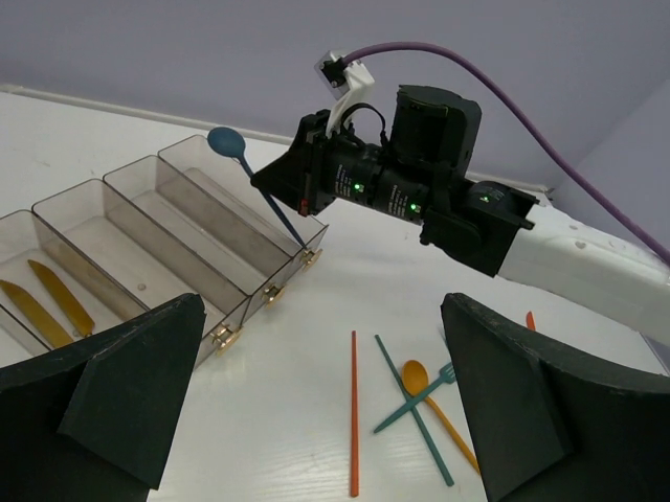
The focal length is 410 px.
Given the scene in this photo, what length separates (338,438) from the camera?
1.413 ft

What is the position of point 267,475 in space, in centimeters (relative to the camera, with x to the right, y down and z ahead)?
(-6.7, 20.7, 38.5)

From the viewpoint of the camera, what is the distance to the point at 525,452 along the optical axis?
87 mm

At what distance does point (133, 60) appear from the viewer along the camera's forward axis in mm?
598

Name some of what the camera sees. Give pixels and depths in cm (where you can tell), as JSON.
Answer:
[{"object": "red utensil", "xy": [530, 319]}, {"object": "bins", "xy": [158, 167], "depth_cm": 52.0}]

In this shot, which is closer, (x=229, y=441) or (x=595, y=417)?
(x=595, y=417)

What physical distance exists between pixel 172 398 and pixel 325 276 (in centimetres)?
44.1

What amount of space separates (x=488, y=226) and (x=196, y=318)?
26.4cm

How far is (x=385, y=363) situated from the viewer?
1.675 feet

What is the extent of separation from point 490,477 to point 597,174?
100.8 centimetres

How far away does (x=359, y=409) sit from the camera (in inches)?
18.08

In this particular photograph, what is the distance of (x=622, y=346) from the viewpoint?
706mm

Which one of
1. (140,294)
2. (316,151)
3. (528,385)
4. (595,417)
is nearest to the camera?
(595,417)

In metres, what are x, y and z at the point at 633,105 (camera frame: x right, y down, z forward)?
(0.612, -0.315, 0.838)

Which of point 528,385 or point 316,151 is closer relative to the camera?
point 528,385

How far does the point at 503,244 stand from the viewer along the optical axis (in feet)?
1.11

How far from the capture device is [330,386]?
46.4 centimetres

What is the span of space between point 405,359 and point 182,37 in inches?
21.61
